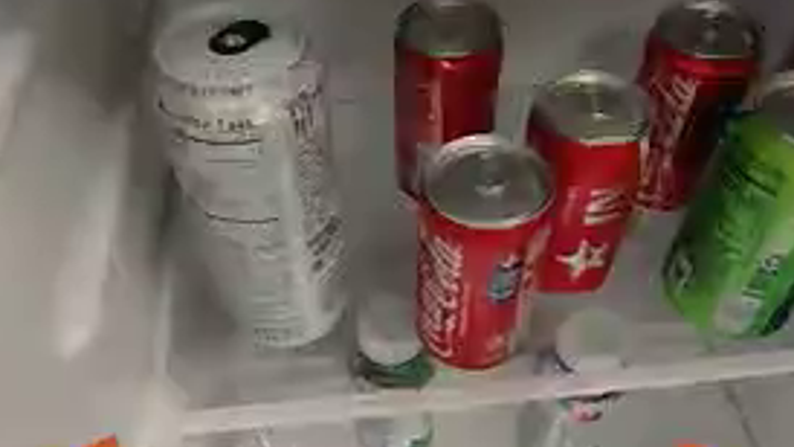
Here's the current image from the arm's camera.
[request] How wide must the gripper open to fit around the tall white can near x=253, y=181? Round it.
[reply] 6 cm
[request] How much distance separates the camera from the green can near x=772, y=207? Round it.
[reply] 28 cm, roughly.
[request] Which of the shelf and the tall white can near x=253, y=181 is the camera farther from?
[reply] The shelf is further away.
[request] Looking at this picture, how long is the tall white can near x=253, y=181? Round it.
[reply] It's about 16 cm long.
